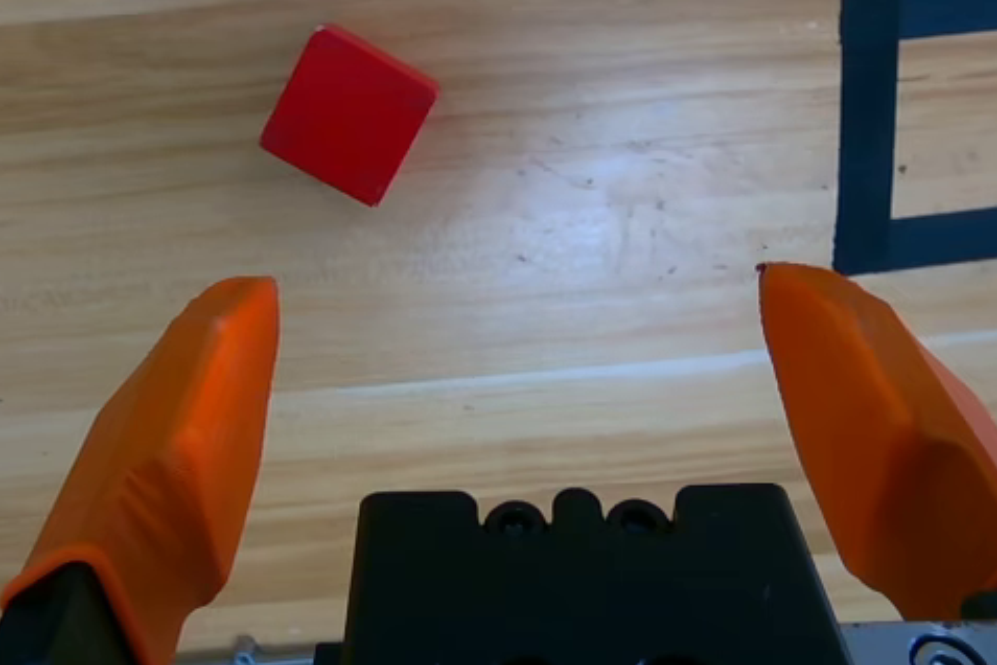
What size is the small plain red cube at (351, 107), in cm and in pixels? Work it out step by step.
Real size ≈ 4.2 cm
Endpoints: (314, 177), (382, 52)
Size in pixels = √((382 − 314)² + (177 − 52)²) = 142 px
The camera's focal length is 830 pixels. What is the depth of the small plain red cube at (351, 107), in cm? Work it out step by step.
Distance from the camera = focal length × real size / size in pixels = 830 × 4.2 / 142 = 24.5 cm
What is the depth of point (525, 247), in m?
0.294
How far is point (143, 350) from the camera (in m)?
0.301
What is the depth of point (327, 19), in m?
0.272
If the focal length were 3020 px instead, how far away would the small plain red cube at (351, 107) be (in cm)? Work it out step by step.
Distance from the camera = focal length × real size / size in pixels = 3020 × 4.2 / 142 = 89.3 cm
